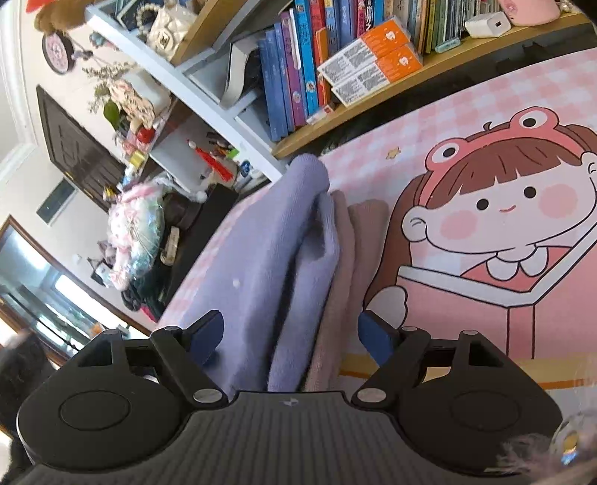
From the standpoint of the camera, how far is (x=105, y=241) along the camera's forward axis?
2202 millimetres

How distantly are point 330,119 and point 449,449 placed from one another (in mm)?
464

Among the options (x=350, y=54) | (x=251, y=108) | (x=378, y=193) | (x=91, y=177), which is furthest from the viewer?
(x=91, y=177)

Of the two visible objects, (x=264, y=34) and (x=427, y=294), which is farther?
(x=264, y=34)

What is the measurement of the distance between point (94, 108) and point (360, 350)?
1.038 metres

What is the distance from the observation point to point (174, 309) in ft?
1.708

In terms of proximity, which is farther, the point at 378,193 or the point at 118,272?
the point at 118,272

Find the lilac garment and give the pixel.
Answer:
[269,254]

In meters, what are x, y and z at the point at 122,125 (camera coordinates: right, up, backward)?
(-0.759, 0.562, -1.027)

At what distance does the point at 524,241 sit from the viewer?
0.375 ft

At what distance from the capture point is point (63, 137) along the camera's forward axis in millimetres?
1431

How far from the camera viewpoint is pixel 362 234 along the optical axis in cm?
22.0

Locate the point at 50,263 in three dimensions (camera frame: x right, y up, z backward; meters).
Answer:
(-2.139, -0.144, -1.827)

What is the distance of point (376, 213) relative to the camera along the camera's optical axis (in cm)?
22.9

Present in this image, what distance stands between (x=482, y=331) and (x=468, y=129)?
0.199m

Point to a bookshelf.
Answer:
(371, 100)

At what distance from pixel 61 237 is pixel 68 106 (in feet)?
4.405

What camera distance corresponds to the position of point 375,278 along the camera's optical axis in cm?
19.1

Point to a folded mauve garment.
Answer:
(355, 239)

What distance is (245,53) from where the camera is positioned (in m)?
0.392
